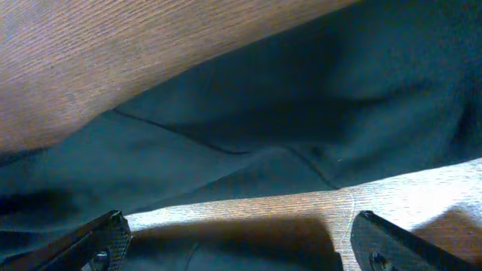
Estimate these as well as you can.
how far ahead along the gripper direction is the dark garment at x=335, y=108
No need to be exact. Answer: 6 cm.
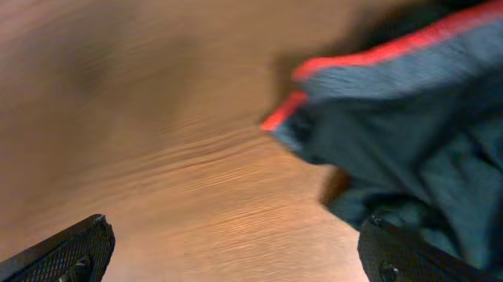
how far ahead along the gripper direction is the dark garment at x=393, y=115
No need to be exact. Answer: 18 cm.
